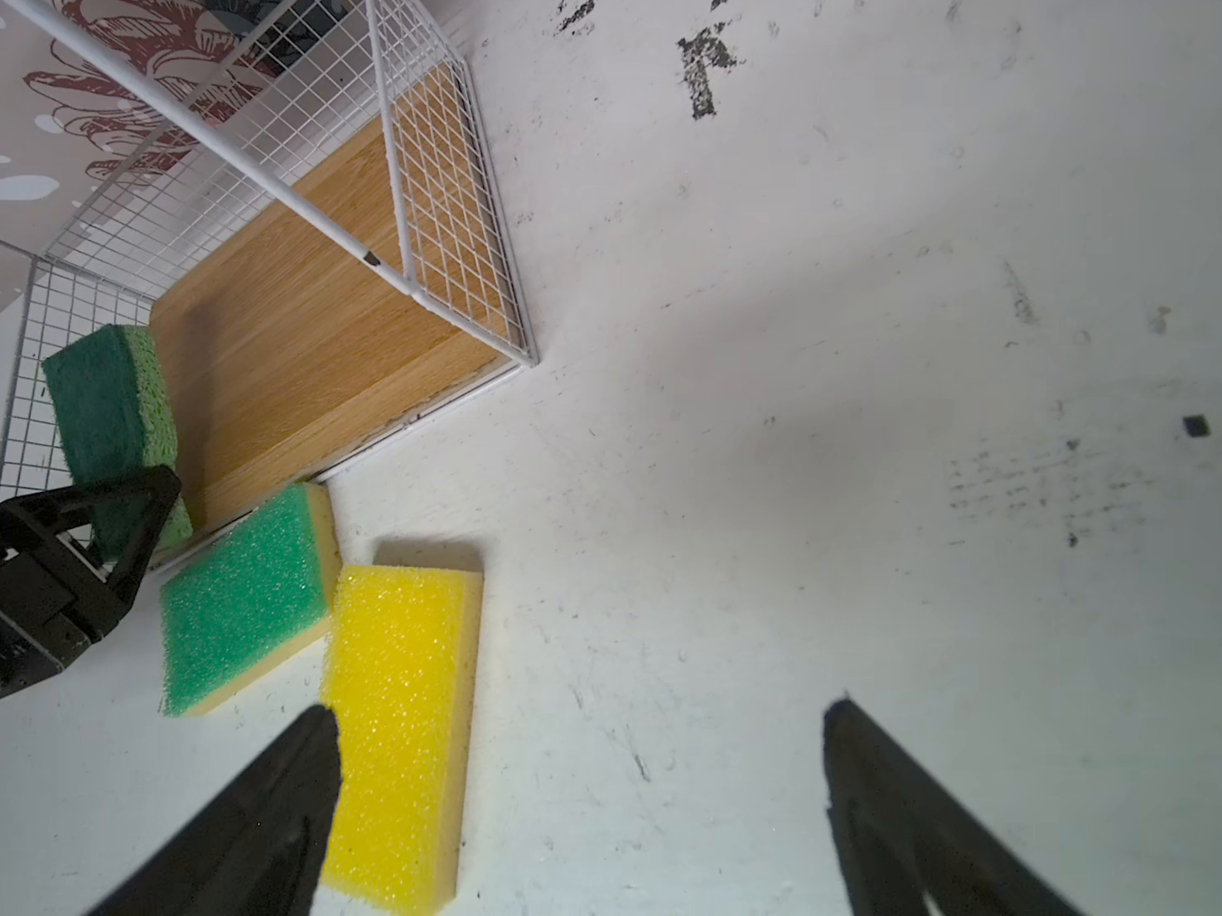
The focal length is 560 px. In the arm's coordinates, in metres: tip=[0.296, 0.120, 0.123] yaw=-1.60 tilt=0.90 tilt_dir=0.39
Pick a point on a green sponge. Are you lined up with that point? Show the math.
Green sponge: at (248, 600)
Where the gripper would land if it went straight down: (728, 672)
Gap right in the image ≈ -0.235 m
Gap up in the image ≈ 0.025 m
Image right, in the arm's axes = (cos(yaw), sin(yaw)) = (cos(-1.60), sin(-1.60)) = (-0.029, -1.000)
Image up, in the arm's axes = (-sin(yaw), cos(yaw)) = (1.000, -0.029)
Move = gap right × image right + gap up × image up = -0.235 × (-0.029, -1.000) + 0.025 × (1.000, -0.029) = (0.032, 0.234) m
New position = tip + move = (0.296, 0.120) + (0.032, 0.234) = (0.328, 0.354) m
Distance to move = √(0.032² + 0.234²) = 0.236 m
Lined up (within 0.02 m)? 0.236 ≥ 0.02, so no
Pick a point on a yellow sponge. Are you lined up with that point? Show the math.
Yellow sponge: at (403, 620)
Where the gripper would land if it went straight down: (728, 672)
Gap right in the image ≈ -0.132 m
Gap up in the image ≈ 0.016 m
Image right, in the arm's axes = (cos(yaw), sin(yaw)) = (cos(-1.60), sin(-1.60)) = (-0.029, -1.000)
Image up, in the arm's axes = (-sin(yaw), cos(yaw)) = (1.000, -0.029)
Move = gap right × image right + gap up × image up = -0.132 × (-0.029, -1.000) + 0.016 × (1.000, -0.029) = (0.020, 0.132) m
New position = tip + move = (0.296, 0.120) + (0.020, 0.132) = (0.316, 0.252) m
Distance to move = √(0.020² + 0.132²) = 0.134 m
Lined up (within 0.02 m)? 0.134 ≥ 0.02, so no
